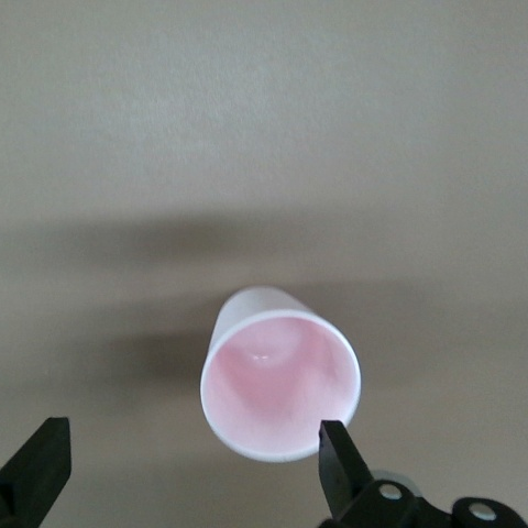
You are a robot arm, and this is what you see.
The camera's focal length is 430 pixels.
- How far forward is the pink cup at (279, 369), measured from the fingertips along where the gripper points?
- The fingertips would draw even with the pink cup at (279, 369) after a forward move of 9.9 cm.
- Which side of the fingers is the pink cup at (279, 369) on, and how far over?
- I need to move sideways to line up with the pink cup at (279, 369), and the move is 4.5 cm right.
